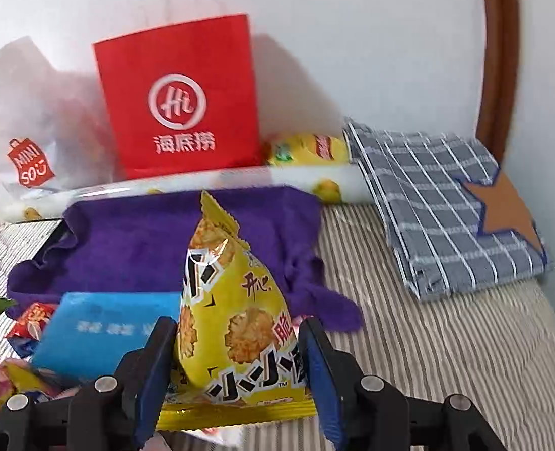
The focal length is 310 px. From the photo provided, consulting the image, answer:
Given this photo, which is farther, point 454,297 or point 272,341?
point 454,297

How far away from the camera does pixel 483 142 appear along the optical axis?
524mm

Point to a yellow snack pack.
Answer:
(237, 323)

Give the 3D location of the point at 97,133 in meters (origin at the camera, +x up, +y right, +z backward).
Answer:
(0.165, -0.303, -0.452)

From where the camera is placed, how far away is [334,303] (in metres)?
0.27

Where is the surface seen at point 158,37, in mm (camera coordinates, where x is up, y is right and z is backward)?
(258, -150, -339)

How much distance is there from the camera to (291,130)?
546mm

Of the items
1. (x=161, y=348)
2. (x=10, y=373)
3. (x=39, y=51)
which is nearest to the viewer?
(x=161, y=348)

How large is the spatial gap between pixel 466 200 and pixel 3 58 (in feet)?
2.33

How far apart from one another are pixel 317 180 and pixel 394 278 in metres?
0.17

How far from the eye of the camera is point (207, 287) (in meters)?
0.09

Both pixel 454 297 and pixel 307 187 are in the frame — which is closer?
pixel 454 297

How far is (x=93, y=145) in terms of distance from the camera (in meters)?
0.44

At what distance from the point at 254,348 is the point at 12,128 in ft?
1.72

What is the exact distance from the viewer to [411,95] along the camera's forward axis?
0.51m

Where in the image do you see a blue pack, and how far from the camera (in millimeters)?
(102, 334), 189 millimeters

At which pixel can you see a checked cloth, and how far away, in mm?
(434, 208), 369 mm

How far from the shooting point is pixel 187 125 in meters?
0.42

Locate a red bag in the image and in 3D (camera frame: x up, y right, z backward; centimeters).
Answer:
(182, 98), at (18.2, -12.9, -39.7)

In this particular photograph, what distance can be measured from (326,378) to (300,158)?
43.5cm

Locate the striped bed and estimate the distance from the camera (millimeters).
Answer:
[470,373], 219 millimeters

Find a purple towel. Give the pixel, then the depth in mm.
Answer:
(152, 244), 370 mm

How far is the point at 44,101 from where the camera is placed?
1.139 ft
